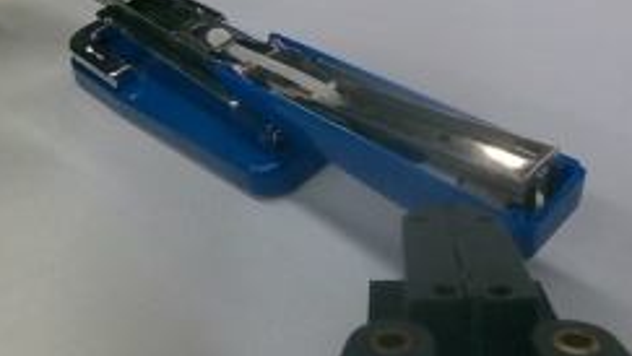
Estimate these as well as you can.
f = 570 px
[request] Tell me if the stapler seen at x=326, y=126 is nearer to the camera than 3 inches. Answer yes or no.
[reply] No.
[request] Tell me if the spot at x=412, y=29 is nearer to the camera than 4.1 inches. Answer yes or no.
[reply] No.
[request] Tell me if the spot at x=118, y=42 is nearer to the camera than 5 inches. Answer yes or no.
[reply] No.
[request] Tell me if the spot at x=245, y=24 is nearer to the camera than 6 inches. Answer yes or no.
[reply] No.
